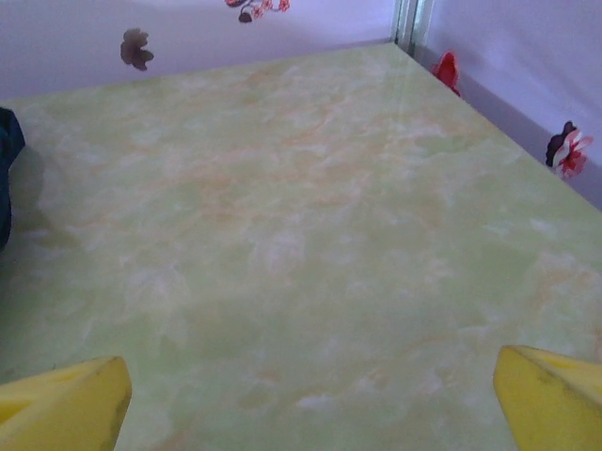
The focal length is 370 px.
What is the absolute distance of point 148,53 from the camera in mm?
387

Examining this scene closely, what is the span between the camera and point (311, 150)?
11.21 inches

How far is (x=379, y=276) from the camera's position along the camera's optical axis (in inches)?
7.90

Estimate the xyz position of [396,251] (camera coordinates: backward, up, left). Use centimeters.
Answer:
(-21.3, -1.5, -5.4)

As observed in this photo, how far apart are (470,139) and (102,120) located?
1.046 ft

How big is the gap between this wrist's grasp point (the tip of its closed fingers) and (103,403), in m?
0.05

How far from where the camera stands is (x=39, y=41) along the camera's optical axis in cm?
35.3

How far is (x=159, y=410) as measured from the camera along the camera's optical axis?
0.16m

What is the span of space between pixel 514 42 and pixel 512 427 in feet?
1.14

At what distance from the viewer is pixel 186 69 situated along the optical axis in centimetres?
41.0

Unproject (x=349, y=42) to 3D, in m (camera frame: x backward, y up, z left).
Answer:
(-0.444, 0.224, -0.056)

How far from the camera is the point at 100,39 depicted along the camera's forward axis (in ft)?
1.20

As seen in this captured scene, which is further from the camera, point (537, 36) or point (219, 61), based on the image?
point (219, 61)

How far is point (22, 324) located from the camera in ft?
0.61

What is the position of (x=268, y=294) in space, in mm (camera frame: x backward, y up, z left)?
(-195, -36, 19)

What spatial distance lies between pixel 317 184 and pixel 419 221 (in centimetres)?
7.3

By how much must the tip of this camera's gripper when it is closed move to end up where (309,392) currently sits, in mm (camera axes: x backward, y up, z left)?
(-66, -36, -1)

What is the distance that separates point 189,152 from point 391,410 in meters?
0.23

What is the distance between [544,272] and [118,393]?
209mm

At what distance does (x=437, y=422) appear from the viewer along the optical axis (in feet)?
0.49

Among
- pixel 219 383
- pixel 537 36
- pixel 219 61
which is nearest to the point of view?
pixel 219 383

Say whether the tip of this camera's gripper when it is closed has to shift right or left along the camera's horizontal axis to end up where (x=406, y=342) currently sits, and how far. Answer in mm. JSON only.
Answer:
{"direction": "right", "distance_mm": 47}

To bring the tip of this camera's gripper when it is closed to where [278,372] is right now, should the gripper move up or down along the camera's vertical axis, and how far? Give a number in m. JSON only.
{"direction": "down", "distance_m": 0.030}

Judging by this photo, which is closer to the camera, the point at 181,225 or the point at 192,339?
the point at 192,339

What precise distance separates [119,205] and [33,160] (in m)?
0.10

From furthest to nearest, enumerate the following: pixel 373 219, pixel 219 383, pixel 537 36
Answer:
pixel 537 36 > pixel 373 219 > pixel 219 383

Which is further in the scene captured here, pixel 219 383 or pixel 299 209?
pixel 299 209
